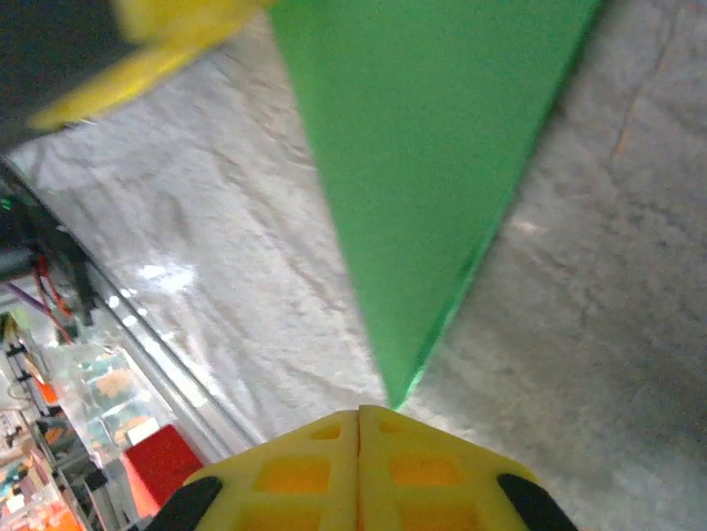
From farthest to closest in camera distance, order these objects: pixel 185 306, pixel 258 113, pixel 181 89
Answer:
pixel 185 306
pixel 181 89
pixel 258 113

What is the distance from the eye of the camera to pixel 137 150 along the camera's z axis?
16.8 centimetres

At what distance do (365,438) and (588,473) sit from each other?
42 mm

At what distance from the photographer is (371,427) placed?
0.08 metres

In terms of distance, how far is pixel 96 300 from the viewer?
12.14 inches

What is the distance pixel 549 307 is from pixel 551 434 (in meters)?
0.03

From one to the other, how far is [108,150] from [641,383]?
20.9cm

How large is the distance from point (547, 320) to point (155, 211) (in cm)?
15.6

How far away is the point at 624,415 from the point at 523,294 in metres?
0.03

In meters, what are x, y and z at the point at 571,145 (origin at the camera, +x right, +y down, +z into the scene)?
(0.031, -0.017, 0.062)

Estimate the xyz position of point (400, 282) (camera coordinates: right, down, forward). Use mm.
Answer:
(10, 4, 94)

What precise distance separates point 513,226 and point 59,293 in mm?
375

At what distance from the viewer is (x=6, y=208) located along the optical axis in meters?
0.33

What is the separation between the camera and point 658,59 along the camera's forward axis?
52 mm

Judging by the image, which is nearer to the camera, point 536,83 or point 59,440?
point 536,83

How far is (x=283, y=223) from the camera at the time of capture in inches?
4.61

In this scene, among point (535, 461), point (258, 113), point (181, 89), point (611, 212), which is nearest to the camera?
point (611, 212)

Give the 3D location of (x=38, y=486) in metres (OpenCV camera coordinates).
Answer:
(-2.171, 1.519, 2.959)

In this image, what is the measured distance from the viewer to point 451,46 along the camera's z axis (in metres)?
0.07

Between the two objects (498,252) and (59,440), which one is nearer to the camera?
(498,252)

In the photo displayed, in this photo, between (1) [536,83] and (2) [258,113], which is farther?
(2) [258,113]

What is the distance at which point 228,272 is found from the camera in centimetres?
14.9

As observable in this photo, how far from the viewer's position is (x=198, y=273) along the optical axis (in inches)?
6.57
